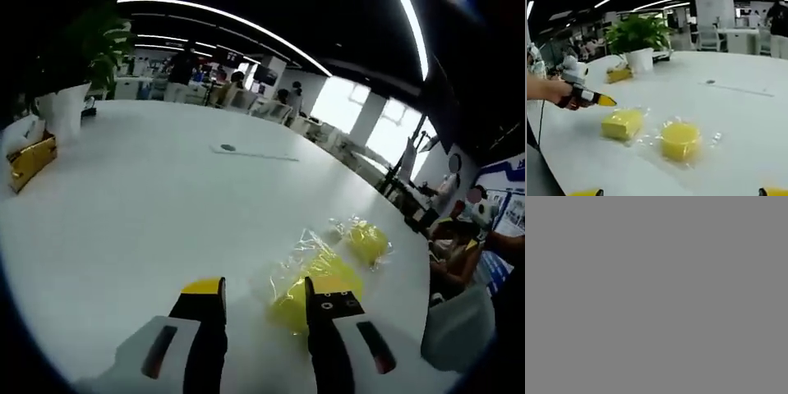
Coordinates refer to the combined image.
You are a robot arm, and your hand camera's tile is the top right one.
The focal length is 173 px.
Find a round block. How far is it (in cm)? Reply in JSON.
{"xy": [679, 140], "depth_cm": 32.1}
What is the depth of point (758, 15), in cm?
476.0
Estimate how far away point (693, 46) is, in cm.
502.3
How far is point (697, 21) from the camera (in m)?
5.082
